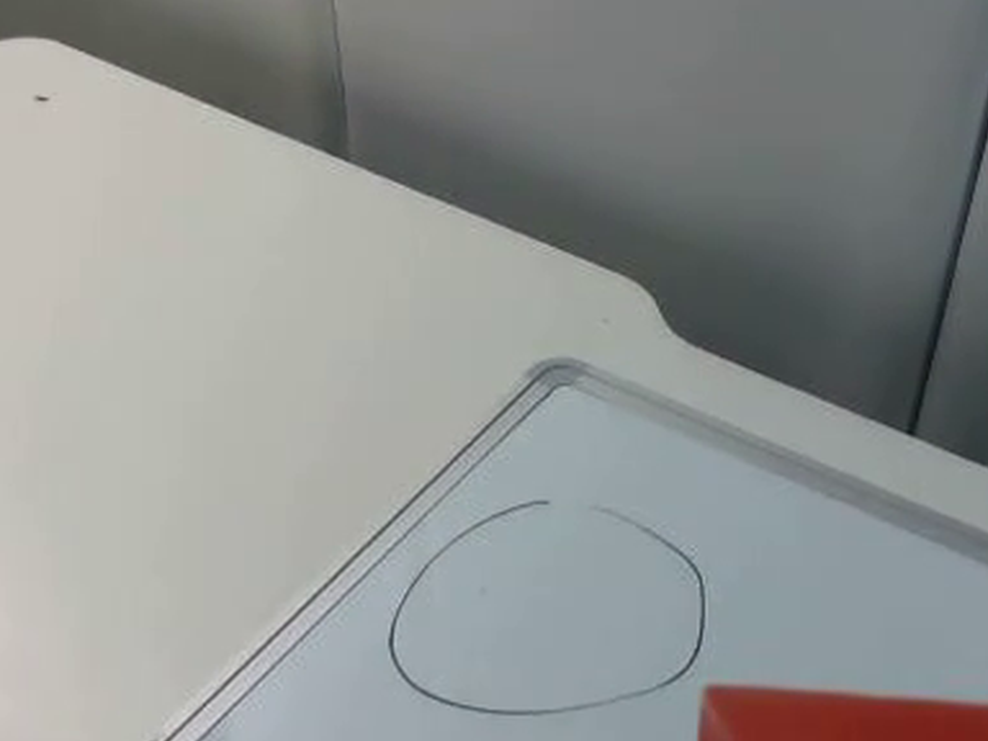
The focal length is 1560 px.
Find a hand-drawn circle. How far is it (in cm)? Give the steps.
Location: (544, 605)
Edge pixels: (400, 607), (703, 607)
Apparent span = 703 - 400 = 303 px
Real span ≈ 13.0 cm
Depth = focal length · real span / apparent span = 1560 · 13.0 / 303 = 66.9 cm
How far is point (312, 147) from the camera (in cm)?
93.5
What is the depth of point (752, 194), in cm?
80.9
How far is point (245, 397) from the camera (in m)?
0.784
